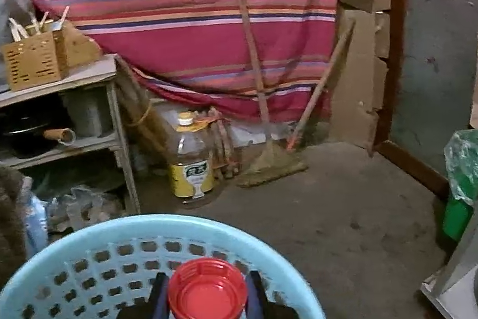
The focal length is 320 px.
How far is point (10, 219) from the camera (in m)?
0.391
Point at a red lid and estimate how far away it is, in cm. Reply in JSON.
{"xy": [205, 290], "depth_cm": 11.7}
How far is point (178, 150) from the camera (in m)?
1.077
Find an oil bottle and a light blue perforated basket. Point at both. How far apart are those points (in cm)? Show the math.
Oil bottle: at (192, 168), depth ≈ 107.4 cm
Light blue perforated basket: at (72, 290), depth ≈ 28.2 cm
Difference across the image ≈ 21.2 cm
Depth difference = 107.4 − 28.2 = 79.2 cm
Total distance = √(difference across the image² + depth difference²) = √(21.2² + 79.2²) = 82.0 cm
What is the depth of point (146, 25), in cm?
100.6
